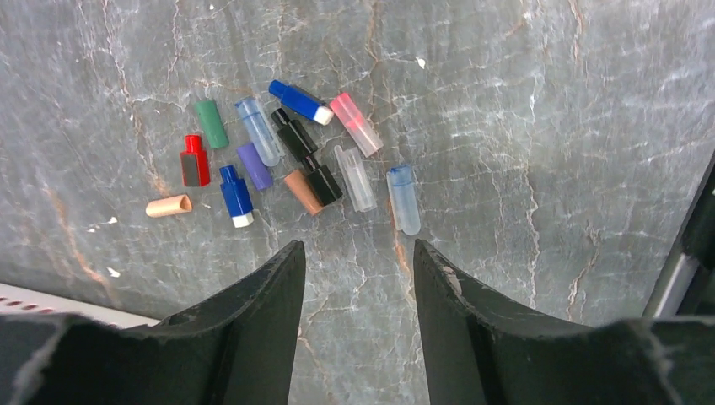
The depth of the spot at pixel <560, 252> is 22.2 centimeters.
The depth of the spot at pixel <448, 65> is 20.3 centimeters.
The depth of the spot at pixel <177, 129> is 24.7 centimeters.
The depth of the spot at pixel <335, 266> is 25.5 centimeters.
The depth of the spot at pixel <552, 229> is 21.9 centimeters.
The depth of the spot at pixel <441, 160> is 22.0 centimeters.
